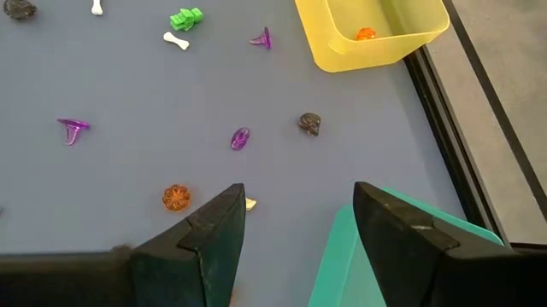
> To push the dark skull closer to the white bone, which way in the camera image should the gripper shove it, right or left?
left
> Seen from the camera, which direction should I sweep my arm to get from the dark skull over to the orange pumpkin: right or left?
left
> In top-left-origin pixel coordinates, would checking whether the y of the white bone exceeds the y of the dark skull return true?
no
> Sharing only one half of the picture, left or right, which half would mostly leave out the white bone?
right
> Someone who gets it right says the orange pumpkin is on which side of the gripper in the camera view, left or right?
left
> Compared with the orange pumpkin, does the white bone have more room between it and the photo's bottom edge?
yes
